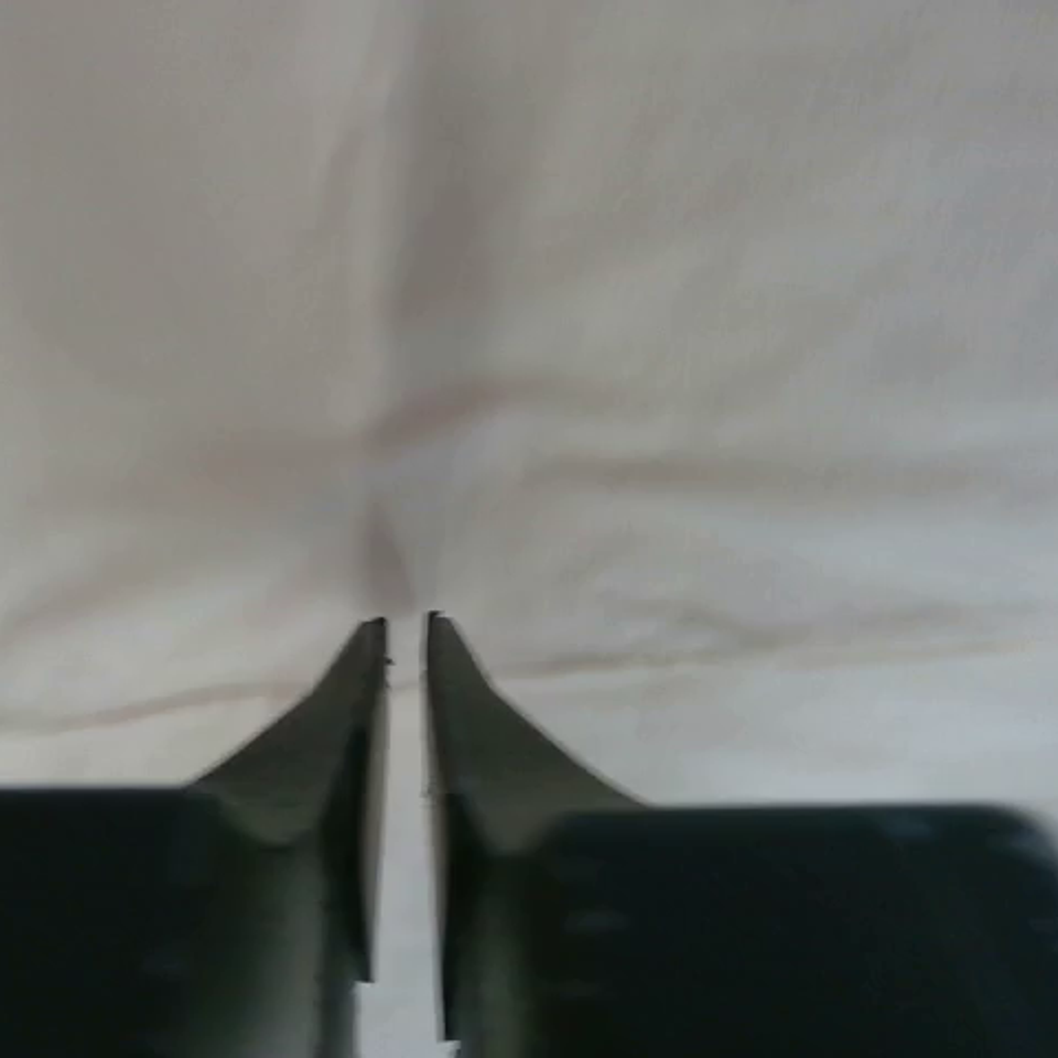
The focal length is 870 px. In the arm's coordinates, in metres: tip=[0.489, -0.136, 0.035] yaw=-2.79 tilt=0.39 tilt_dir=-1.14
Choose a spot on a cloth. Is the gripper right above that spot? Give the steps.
Cloth: pixel (153, 342)
Going straight down, the gripper lands at: (407, 584)
Error right in the picture ≈ -0.042 m
Error up in the picture ≈ 0.047 m
Picture right, in the arm's axes = (cos(yaw), sin(yaw)) = (cos(-2.79), sin(-2.79)) = (-0.939, -0.344)
Picture up, in the arm's axes = (-sin(yaw), cos(yaw)) = (0.344, -0.939)
Move = error right × picture right + error up × picture up = -0.042 × (-0.939, -0.344) + 0.047 × (0.344, -0.939) = (0.056, -0.030) m
New position = tip + move = (0.489, -0.136) + (0.056, -0.030) = (0.545, -0.166) m
Length of the move = √(0.056² + (-0.030)²) = 0.064 m
Lined up (within 0.02 m)? 0.064 ≥ 0.02, so no
